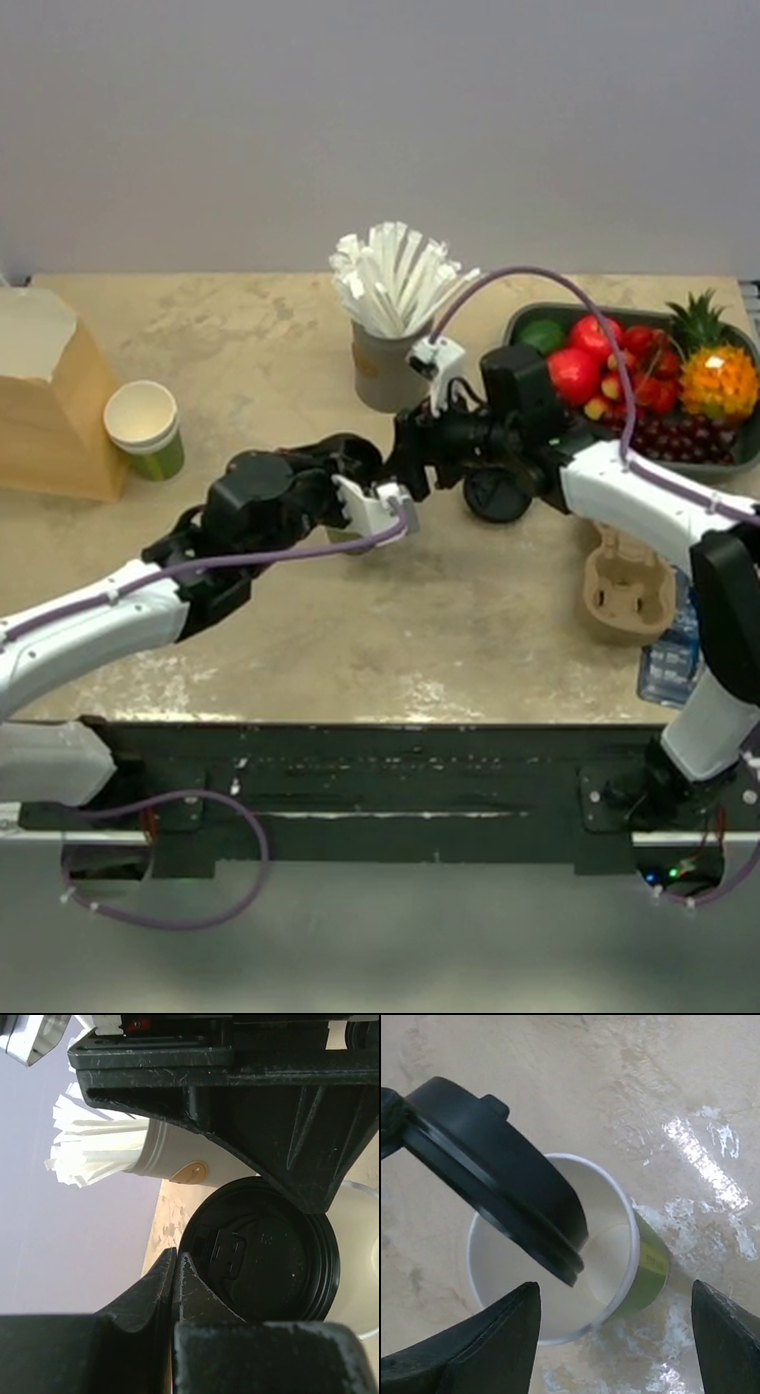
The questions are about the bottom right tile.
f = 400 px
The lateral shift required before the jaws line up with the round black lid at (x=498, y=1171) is 1.2 inches to the left.
